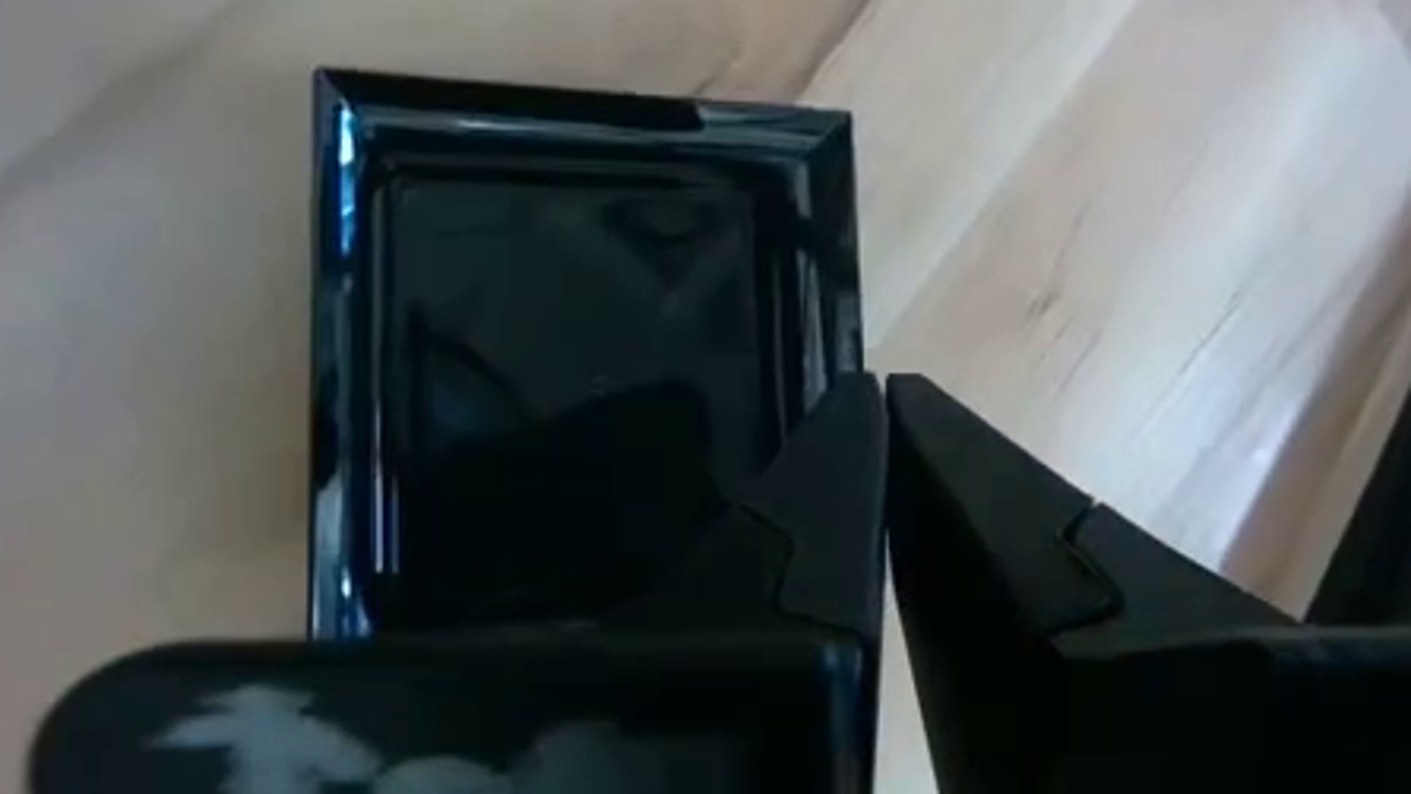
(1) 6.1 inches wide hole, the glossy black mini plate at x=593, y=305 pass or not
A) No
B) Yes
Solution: B
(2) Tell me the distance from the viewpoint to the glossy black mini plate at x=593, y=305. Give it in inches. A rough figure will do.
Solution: 5 inches
